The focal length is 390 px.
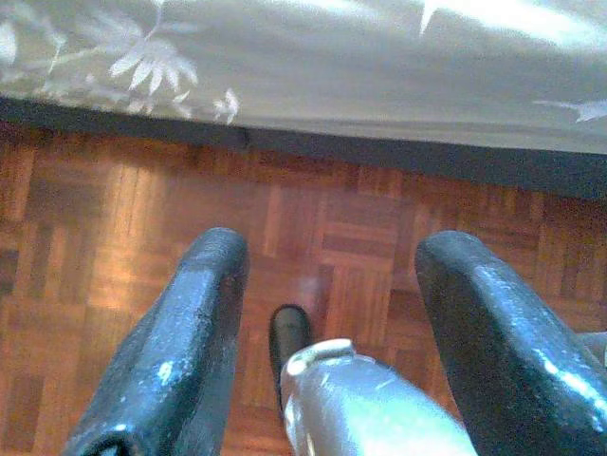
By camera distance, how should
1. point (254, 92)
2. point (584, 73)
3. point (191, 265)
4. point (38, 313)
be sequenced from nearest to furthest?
point (191, 265) < point (584, 73) < point (254, 92) < point (38, 313)

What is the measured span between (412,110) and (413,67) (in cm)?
5.3

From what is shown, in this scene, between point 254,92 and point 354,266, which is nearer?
point 254,92

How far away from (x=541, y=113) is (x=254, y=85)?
0.755 ft

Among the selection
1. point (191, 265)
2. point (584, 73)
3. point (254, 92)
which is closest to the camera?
point (191, 265)

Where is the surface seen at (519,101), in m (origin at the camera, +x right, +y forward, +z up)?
(0.163, 0.289, 0.096)

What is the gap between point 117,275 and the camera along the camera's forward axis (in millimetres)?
652

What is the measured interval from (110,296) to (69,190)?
7.66 inches

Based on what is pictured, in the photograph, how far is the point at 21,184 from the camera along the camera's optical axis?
665 millimetres

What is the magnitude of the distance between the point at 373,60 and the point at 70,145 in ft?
1.97

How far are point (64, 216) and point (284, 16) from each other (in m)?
0.58

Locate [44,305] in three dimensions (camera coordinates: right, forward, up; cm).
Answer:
(-43.8, 64.9, -13.0)

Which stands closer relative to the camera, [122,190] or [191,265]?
[191,265]

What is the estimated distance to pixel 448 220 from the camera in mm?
677

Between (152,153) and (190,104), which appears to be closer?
(190,104)

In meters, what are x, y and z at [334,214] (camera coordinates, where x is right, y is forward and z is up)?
(0.053, 0.674, 0.025)

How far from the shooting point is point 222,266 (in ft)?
0.26

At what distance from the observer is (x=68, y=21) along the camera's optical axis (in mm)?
266

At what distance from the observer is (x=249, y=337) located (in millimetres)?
672

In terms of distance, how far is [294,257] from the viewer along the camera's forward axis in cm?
67.4

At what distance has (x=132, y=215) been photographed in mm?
650

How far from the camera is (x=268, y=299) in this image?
0.67m

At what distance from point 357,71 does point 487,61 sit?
0.09 metres
